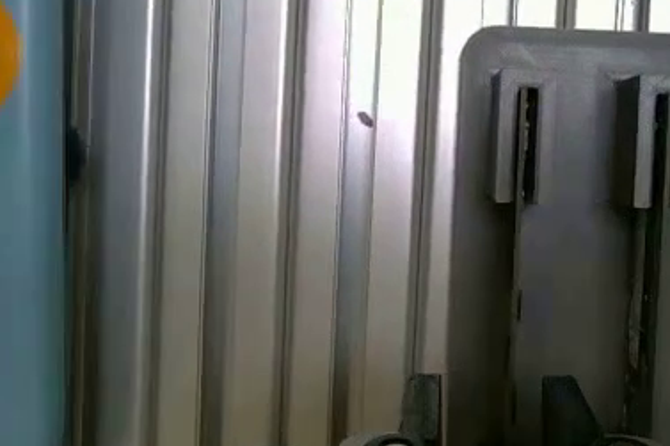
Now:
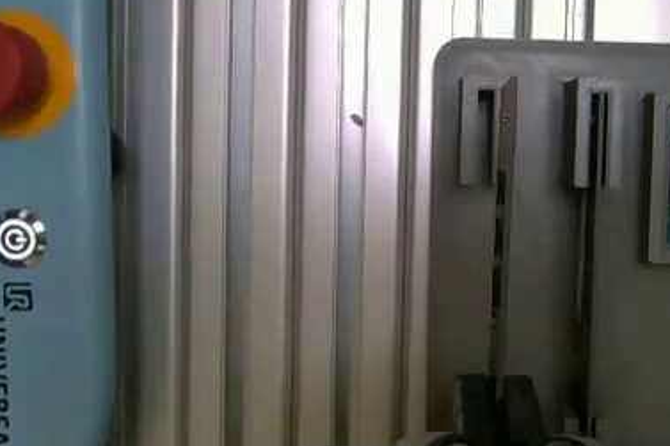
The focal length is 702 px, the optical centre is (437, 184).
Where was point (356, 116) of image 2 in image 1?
[364, 114]
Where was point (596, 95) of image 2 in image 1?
[662, 95]
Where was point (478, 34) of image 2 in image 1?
[512, 22]
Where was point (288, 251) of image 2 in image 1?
[281, 274]
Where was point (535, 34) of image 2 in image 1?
[580, 23]
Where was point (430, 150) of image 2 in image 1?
[454, 157]
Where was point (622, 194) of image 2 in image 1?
out of view
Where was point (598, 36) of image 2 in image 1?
[653, 27]
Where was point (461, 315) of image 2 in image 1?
[486, 355]
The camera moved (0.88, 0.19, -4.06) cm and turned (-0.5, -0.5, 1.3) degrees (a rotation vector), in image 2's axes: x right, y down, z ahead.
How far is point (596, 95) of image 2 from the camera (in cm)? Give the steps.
Same point in image 1: (662, 95)
Lens distortion: small
Without the rotation = (662, 95) rotated by (0.5, 0.5, -1.3) degrees = (667, 83)
Parallax in x = 667 - 596 = 71 px
Pixels from centre = 667 - 437 = 230 px
Depth = (focal length × move right - pixels from centre × move ahead) / parallax = (702 × 0.88 - 230 × (-4.06)) / 71 = (617.76 - (-933.8)) / 71 = 1551.56 / 71 = 21.9 cm
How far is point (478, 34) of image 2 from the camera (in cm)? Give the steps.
Same point in image 1: (512, 22)
Lens distortion: small
Without the rotation = (512, 22) rotated by (0.5, 0.5, -1.3) degrees = (515, 14)
Parallax in x = 515 - 478 = 37 px
Pixels from centre = 515 - 437 = 78 px
Depth = (focal length × move right - pixels from centre × move ahead) / parallax = (702 × 0.88 - 78 × (-4.06)) / 37 = (617.76 - (-316.68)) / 37 = 934.44 / 37 = 25.3 cm
